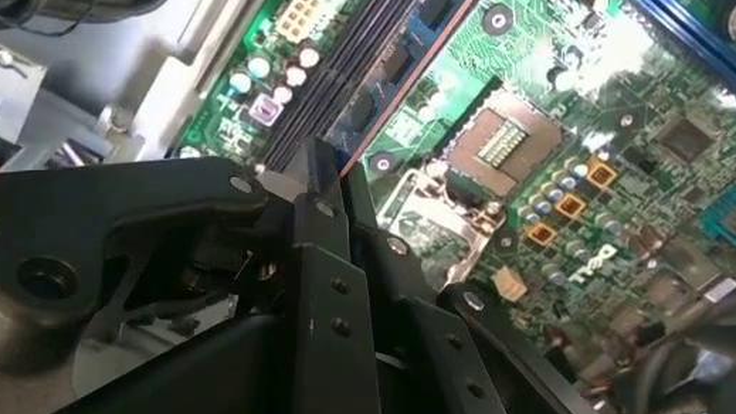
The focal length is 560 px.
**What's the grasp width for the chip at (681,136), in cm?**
1.5 cm

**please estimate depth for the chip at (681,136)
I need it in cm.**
24.2 cm

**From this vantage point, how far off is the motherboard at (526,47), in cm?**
22.5 cm

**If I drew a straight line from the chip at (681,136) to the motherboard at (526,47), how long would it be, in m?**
0.084 m

